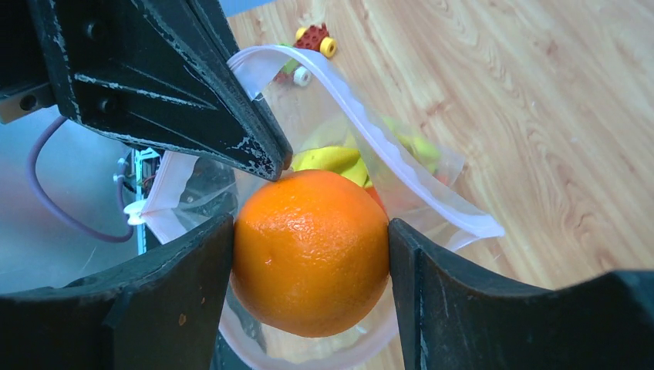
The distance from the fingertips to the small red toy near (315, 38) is 408mm.
